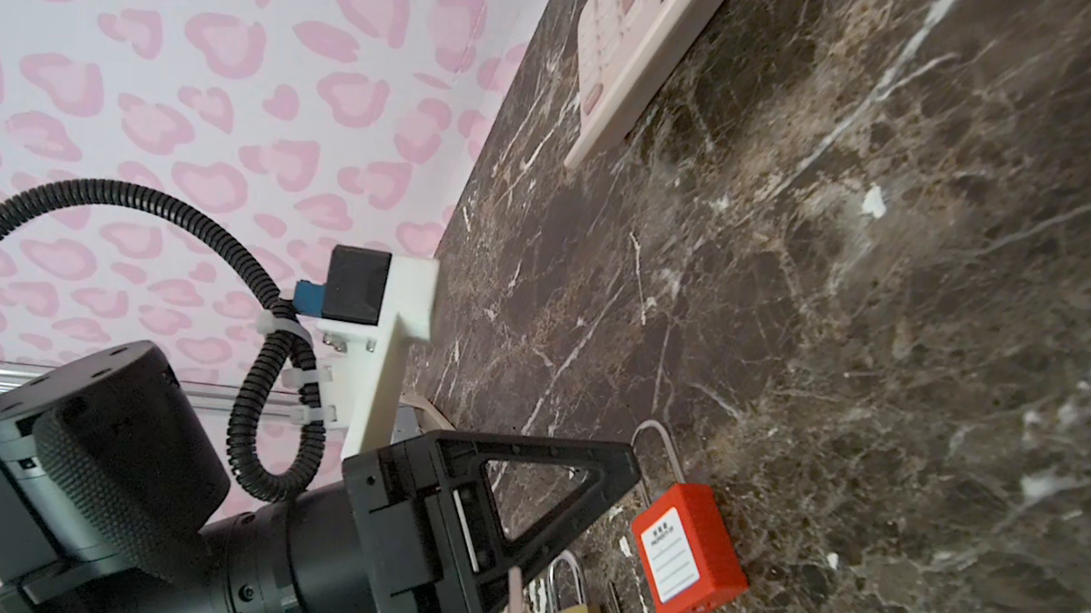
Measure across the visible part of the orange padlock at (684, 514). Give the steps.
Actual span ≈ 3.9 cm
Edges: (634, 535), (715, 503)
Apparent span = sqrt((715 - 634)^2 + (535 - 503)^2) = 87 px
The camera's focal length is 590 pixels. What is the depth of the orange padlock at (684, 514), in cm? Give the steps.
Depth = focal length * actual span / apparent span = 590 * 3.9 / 87 = 26.4 cm
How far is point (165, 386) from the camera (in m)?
0.205
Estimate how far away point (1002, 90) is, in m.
0.176
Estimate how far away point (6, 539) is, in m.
0.192
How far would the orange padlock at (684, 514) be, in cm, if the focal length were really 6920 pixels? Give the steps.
Depth = focal length * actual span / apparent span = 6920 * 3.9 / 87 = 310.2 cm
